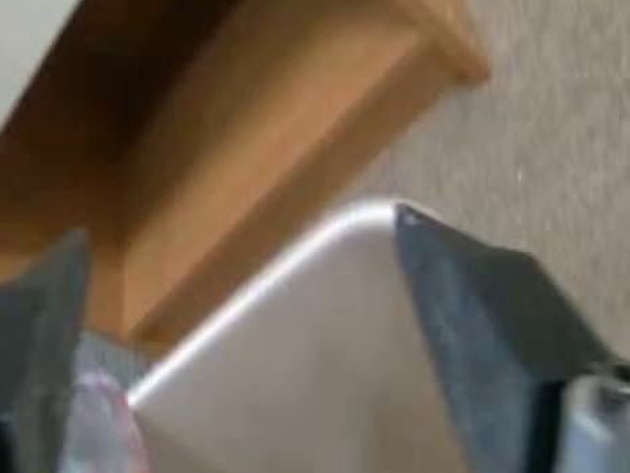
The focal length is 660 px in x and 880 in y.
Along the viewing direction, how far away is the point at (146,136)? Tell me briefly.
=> That's 744 mm.
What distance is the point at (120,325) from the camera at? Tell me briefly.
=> The point at (120,325) sits about 662 mm away.
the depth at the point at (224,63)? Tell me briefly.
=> 676 mm or so.
